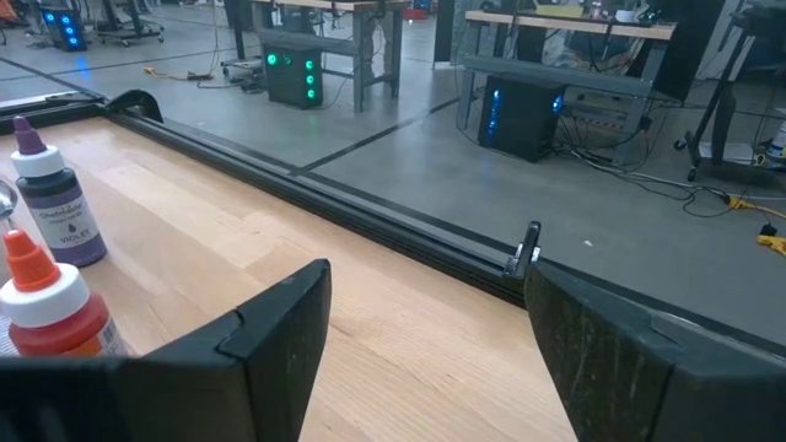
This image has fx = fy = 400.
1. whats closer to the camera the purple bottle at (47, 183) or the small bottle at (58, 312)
the small bottle
